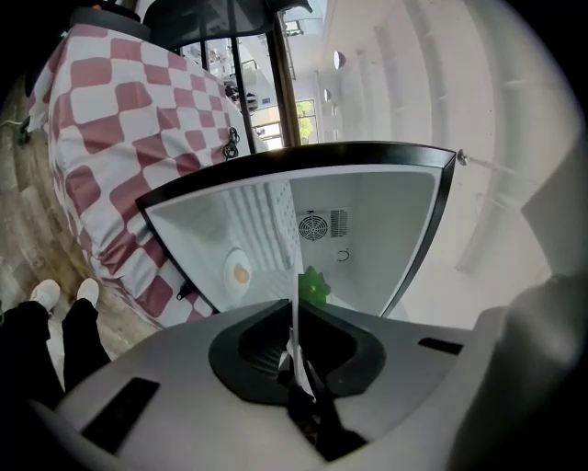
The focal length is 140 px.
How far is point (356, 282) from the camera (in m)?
0.39
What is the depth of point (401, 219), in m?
0.18
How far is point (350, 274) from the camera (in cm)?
42.4
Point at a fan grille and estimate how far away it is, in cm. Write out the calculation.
Position in the image: (315, 226)
Edge pixels: (309, 240), (317, 215)
Size in the image = sqrt((317 - 309)^2 + (240 - 215)^2) = 26 px
Actual size: about 7.6 cm
Depth = focal length * actual size / size in the image = 140 * 7.6 / 26 = 40.9 cm
